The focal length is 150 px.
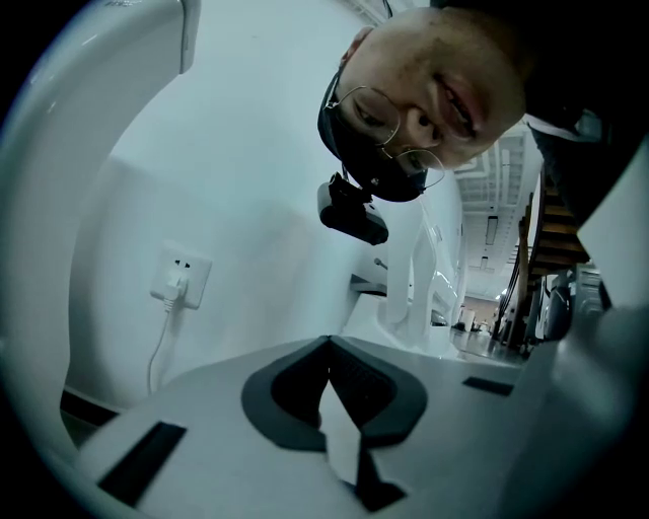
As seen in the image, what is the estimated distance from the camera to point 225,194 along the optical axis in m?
0.22

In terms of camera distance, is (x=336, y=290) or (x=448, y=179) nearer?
(x=336, y=290)

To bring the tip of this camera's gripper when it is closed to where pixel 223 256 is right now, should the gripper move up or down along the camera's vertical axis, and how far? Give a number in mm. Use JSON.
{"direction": "up", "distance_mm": 60}

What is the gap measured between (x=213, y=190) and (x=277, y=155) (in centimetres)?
14.1

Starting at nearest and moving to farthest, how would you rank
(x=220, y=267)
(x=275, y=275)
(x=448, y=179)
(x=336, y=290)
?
(x=220, y=267) → (x=275, y=275) → (x=336, y=290) → (x=448, y=179)

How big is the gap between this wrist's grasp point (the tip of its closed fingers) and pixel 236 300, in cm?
20.6

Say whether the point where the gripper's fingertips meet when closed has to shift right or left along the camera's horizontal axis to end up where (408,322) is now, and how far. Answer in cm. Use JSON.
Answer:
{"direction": "right", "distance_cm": 13.4}

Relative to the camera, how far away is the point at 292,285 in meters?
0.30

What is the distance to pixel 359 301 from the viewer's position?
37.9 centimetres

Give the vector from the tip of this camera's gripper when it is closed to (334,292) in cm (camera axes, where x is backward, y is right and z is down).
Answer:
(-26.2, 1.5, 2.5)

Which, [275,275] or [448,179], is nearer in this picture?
[275,275]

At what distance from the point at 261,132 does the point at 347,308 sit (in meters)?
0.46

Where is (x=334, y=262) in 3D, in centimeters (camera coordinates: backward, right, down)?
(-36.7, 2.2, 0.3)

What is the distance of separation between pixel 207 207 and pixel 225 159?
0.09 m

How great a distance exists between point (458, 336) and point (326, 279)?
13.839ft

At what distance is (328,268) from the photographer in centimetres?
35.6

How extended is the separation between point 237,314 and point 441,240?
41.1 centimetres

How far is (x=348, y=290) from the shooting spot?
0.40 meters

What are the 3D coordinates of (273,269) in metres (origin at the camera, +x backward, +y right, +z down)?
(-0.278, -0.097, 0.015)

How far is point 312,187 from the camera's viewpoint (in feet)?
1.04

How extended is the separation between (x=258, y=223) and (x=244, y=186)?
0.07m

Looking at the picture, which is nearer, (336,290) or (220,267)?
(220,267)

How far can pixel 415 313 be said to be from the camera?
22.6 cm

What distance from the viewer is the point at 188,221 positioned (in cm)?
18.7

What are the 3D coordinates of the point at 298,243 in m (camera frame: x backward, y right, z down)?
(-0.308, -0.054, -0.035)

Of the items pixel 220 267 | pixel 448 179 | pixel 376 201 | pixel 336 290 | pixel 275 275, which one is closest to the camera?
pixel 220 267

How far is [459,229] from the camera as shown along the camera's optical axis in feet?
5.93
